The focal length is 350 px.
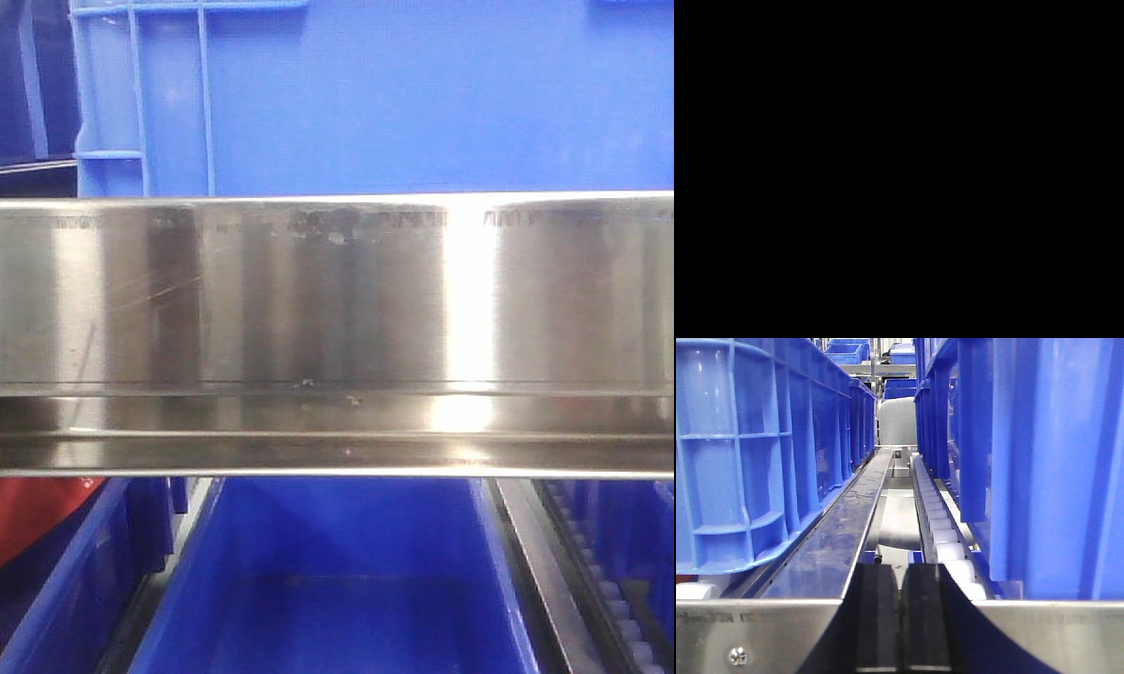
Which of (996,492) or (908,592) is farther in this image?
(996,492)

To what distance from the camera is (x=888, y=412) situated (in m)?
1.607

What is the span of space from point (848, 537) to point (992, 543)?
0.369 ft

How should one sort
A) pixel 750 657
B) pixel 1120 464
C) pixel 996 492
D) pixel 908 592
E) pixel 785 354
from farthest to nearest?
1. pixel 785 354
2. pixel 996 492
3. pixel 750 657
4. pixel 1120 464
5. pixel 908 592

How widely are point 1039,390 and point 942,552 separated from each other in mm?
169

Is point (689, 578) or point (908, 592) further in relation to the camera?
point (689, 578)

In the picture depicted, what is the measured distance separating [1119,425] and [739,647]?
0.207 meters

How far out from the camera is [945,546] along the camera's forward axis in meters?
0.305

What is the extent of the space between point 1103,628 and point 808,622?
14.9 cm

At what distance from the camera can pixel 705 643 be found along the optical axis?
0.498 ft

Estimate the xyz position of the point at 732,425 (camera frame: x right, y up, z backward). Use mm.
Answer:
(-95, 40, -200)

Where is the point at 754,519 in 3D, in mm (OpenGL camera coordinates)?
(-93, -16, -223)

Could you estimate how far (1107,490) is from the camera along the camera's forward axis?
0.168 metres

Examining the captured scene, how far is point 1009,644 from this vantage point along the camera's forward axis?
73 millimetres

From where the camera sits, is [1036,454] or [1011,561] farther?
[1011,561]

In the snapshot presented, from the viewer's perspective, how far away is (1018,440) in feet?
0.608

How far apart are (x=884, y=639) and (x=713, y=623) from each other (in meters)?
0.127

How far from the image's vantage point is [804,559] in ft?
0.810

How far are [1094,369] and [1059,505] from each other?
0.066m

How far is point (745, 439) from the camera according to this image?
20.9 centimetres

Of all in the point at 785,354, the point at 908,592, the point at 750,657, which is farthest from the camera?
the point at 785,354

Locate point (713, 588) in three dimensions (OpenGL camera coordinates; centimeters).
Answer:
(-11.0, -5.6, -20.7)

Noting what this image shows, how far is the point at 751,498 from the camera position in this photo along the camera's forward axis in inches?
8.62
